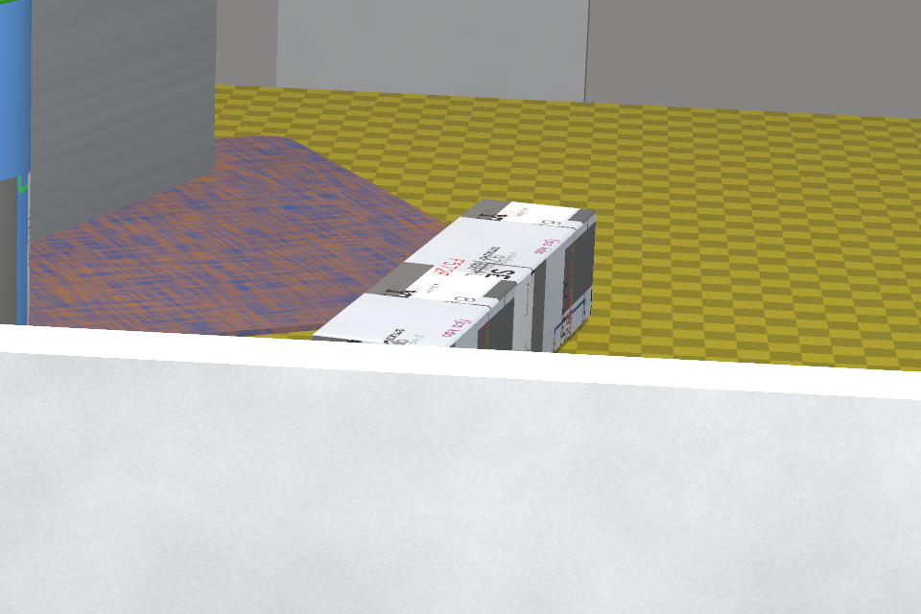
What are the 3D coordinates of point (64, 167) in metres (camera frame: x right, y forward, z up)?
(-0.146, 1.271, 0.051)

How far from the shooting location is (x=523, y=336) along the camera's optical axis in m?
1.096

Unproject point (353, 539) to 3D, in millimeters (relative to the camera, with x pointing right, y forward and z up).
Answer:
(-21, 692, -47)

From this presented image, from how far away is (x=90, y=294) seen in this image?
1.191 metres

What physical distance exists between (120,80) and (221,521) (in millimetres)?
625

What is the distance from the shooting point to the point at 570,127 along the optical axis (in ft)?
4.906

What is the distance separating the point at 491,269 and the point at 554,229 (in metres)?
0.059

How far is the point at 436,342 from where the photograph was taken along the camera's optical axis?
101.1 cm

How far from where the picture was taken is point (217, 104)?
4.964 ft

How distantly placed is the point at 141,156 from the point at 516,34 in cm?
241.9

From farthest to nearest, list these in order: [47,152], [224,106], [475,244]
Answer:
[224,106]
[47,152]
[475,244]

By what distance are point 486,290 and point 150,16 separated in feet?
0.961

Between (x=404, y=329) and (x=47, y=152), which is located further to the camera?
(x=47, y=152)

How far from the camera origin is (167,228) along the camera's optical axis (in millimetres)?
1284

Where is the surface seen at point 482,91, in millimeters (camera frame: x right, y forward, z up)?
(23, 3740, 233)

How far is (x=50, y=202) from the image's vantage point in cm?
126.5

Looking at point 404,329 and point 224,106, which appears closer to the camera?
point 404,329

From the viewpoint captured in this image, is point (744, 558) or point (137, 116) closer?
point (744, 558)

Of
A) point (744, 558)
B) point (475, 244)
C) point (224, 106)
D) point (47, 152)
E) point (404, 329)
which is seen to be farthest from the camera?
point (224, 106)

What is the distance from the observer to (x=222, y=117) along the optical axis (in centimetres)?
148.7

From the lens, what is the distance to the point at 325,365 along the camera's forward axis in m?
0.686

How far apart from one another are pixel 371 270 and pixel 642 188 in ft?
0.612

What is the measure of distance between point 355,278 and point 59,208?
0.123m
